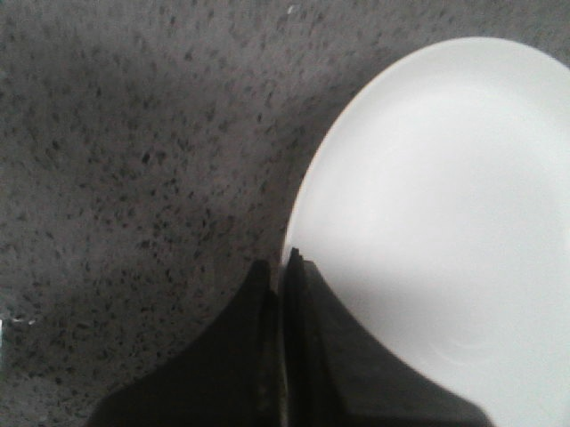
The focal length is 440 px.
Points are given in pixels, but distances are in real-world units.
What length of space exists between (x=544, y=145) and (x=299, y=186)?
111 millimetres

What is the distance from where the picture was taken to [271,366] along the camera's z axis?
83 millimetres

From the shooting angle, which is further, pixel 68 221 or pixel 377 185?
pixel 377 185

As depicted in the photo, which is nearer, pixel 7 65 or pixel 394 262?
pixel 7 65

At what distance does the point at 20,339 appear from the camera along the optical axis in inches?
5.26

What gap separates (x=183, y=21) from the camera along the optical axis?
0.521 feet

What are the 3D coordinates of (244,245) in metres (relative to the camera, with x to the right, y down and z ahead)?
(-0.015, 0.019, 0.157)

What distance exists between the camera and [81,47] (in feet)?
0.484

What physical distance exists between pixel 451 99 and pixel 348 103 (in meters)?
0.041

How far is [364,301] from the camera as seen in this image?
0.163 meters

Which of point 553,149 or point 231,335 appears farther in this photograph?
point 553,149

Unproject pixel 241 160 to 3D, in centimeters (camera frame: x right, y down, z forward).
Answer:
(-1.6, -1.2, 16.0)

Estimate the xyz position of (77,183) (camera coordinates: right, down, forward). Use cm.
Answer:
(-6.7, -0.3, 14.3)

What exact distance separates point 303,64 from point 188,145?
0.056m

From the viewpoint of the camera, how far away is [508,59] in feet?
0.562

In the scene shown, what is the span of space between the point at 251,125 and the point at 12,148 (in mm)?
78

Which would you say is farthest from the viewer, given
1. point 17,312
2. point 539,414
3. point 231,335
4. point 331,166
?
point 539,414

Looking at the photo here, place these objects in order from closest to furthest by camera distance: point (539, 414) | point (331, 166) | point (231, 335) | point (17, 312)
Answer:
1. point (231, 335)
2. point (17, 312)
3. point (331, 166)
4. point (539, 414)

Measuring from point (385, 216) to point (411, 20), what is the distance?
0.289ft

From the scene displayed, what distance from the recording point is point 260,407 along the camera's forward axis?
0.061 metres

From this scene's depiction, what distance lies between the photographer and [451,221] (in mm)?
177

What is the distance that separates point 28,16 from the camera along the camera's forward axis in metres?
0.143

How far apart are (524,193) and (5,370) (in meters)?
0.202
